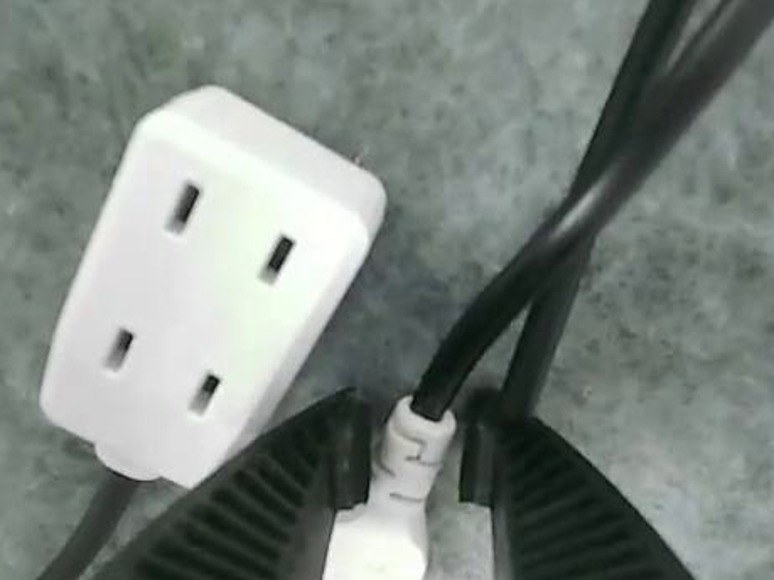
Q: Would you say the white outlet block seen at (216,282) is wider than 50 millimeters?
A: No
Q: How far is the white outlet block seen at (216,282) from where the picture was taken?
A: That's 9.0 centimeters.
